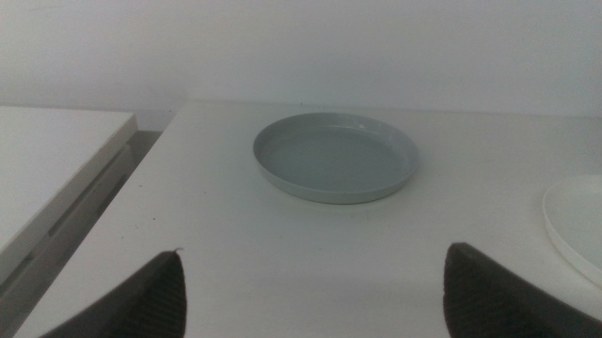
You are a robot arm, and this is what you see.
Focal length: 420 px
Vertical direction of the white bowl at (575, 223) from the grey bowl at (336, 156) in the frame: down
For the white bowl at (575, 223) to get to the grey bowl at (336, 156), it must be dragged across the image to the left.
